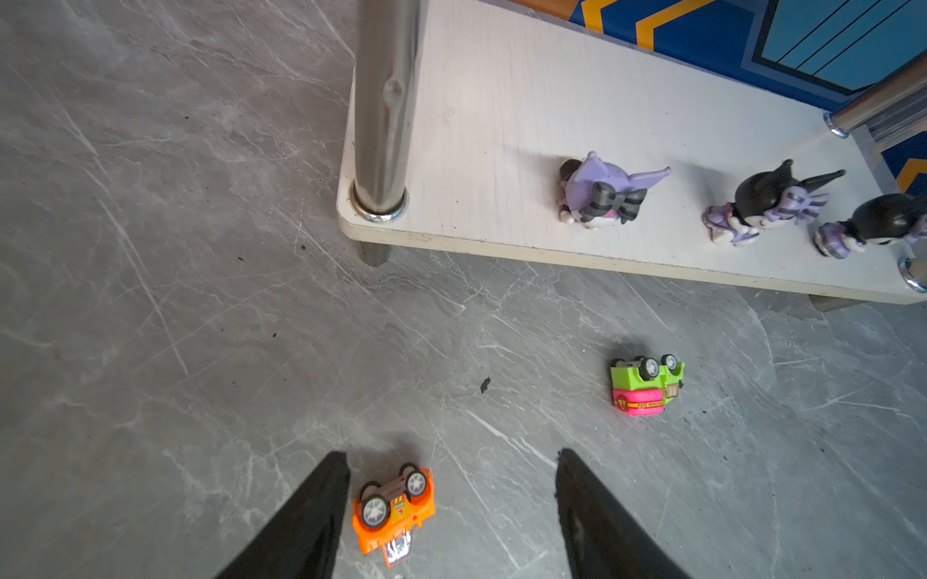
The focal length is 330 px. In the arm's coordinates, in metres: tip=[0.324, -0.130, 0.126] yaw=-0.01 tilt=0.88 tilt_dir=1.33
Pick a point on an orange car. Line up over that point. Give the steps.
Orange car: pixel (394, 505)
Where the gripper would land: (398, 446)
Offset right in the picture ≈ -0.005 m
Offset up in the picture ≈ -0.024 m
Picture right, in the arm's axes = (cos(yaw), sin(yaw)) = (cos(-0.01), sin(-0.01)) = (1.000, -0.010)
Picture up, in the arm's axes = (-sin(yaw), cos(yaw)) = (0.010, 1.000)
Move = offset right × picture right + offset up × picture up = -0.005 × (1.000, -0.010) + (-0.024) × (0.010, 1.000) = (-0.005, -0.024) m
Goal = tip + move = (0.324, -0.130) + (-0.005, -0.024) = (0.319, -0.154) m
Length of the move = √((-0.005)² + (-0.024)²) = 0.025 m
Lined up already (within 0.02 m)? 0.025 ≥ 0.02, so no
